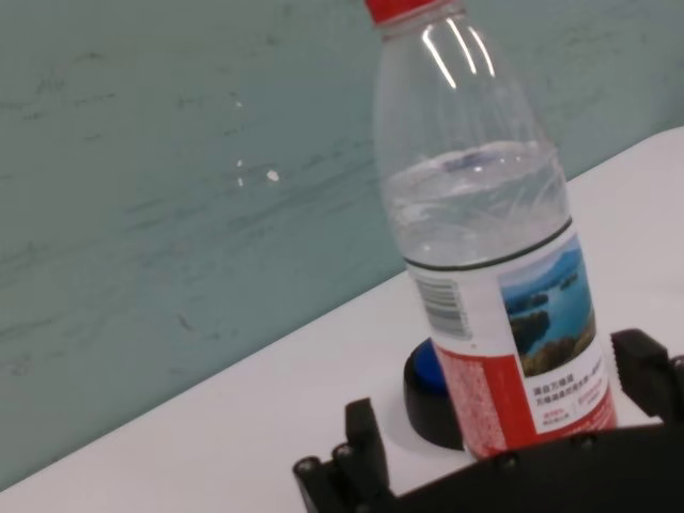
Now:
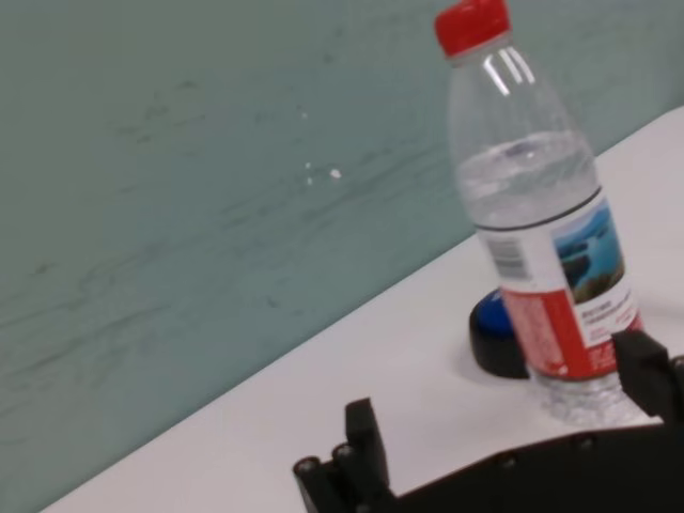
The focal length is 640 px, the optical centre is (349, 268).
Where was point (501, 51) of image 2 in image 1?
[448, 23]
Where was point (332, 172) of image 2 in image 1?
[269, 174]
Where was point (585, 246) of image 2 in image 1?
[543, 299]
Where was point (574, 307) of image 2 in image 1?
[524, 380]
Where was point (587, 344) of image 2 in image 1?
[538, 430]
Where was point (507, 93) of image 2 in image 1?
[453, 82]
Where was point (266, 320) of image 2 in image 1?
[175, 342]
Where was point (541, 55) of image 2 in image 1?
[521, 64]
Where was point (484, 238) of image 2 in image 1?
[414, 277]
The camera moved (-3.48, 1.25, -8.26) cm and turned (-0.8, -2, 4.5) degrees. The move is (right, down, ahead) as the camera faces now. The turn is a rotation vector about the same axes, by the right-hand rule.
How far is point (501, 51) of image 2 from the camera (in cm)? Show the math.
In image 1: (448, 23)
Lens distortion: small
With the camera's turn undone = (448, 23) rotated by (0.8, 2, -4.5) degrees = (451, 3)
Disparity in x = 451 - 501 = -50 px
Pixels from centre = 451 - 349 = 102 px
Depth = (focal length * move right - pixels from centre * move ahead) / disparity = (640 * (-3.48) - 102 * (-8.26)) / (-50) = (-2227.2 - (-842.52)) / (-50) = -1384.68 / (-50) = 27.7 cm
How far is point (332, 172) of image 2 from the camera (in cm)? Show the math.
In image 1: (269, 174)
Lens distortion: small
With the camera's turn undone = (269, 174) rotated by (0.8, 2, -4.5) degrees = (284, 171)
Disparity in x = 284 - 332 = -48 px
Pixels from centre = 284 - 349 = -65 px
Depth = (focal length * move right - pixels from centre * move ahead) / disparity = (640 * (-3.48) - (-65) * (-8.26)) / (-48) = (-2227.2 - 536.9) / (-48) = -2764.1 / (-48) = 57.6 cm
